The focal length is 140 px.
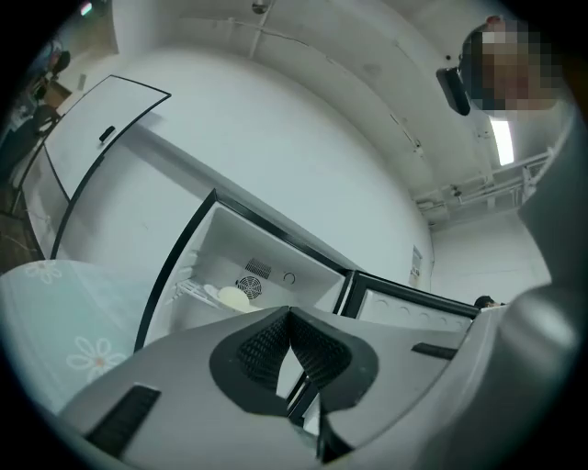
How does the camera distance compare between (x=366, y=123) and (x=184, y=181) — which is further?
(x=366, y=123)

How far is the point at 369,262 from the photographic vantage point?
1.096m

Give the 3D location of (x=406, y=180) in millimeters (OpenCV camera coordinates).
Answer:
(1641, -794, 1626)

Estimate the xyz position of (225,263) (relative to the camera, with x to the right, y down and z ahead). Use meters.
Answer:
(-0.224, 0.096, 0.420)

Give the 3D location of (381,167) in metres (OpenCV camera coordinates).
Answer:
(1.071, -0.823, 1.437)

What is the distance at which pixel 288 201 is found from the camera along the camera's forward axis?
840mm

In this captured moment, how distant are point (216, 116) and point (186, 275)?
105.4cm

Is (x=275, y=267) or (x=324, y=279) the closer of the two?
(x=324, y=279)

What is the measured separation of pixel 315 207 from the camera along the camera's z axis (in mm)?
917

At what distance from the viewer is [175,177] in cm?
62.8

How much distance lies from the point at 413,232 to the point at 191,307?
2.394 meters

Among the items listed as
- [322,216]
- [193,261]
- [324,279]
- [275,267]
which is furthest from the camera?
[322,216]

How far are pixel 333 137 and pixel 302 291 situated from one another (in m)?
1.343

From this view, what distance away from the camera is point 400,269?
133.6 centimetres

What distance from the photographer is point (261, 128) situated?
0.832 metres

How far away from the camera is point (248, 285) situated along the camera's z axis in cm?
43.6

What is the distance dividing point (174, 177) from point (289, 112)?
40.72 inches

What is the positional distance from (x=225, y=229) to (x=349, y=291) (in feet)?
1.153

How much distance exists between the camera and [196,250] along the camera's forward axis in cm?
25.9

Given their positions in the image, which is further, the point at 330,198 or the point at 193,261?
the point at 330,198

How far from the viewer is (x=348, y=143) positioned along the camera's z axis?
121.6 centimetres

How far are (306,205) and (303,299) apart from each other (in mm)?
608

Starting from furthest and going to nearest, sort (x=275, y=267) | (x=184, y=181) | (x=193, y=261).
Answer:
(x=184, y=181) → (x=275, y=267) → (x=193, y=261)
